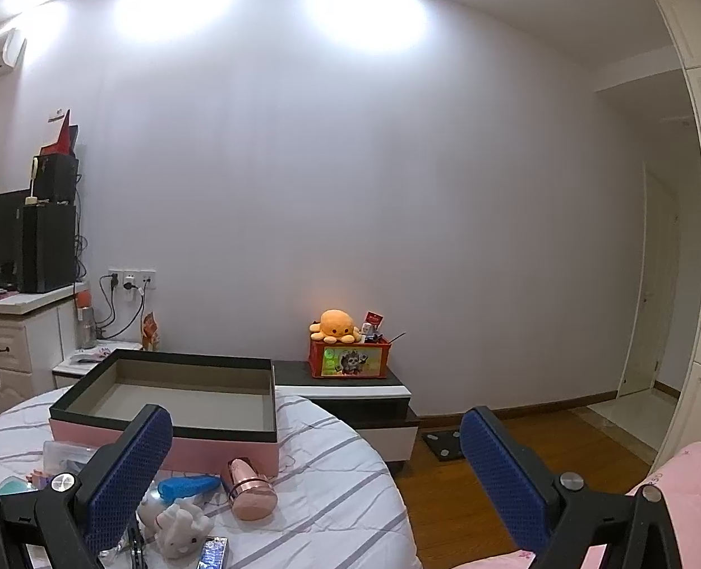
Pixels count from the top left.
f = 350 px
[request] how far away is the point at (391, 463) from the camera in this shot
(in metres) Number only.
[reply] 1.36
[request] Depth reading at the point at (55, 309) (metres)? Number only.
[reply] 1.00
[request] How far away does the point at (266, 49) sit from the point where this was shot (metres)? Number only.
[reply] 1.37
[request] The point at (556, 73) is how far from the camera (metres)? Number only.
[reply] 1.80
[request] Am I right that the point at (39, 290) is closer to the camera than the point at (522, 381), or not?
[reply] yes
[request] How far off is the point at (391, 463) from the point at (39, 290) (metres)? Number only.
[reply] 1.66
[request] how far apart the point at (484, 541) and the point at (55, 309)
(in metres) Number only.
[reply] 1.88
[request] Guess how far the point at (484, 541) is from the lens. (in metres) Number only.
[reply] 0.93
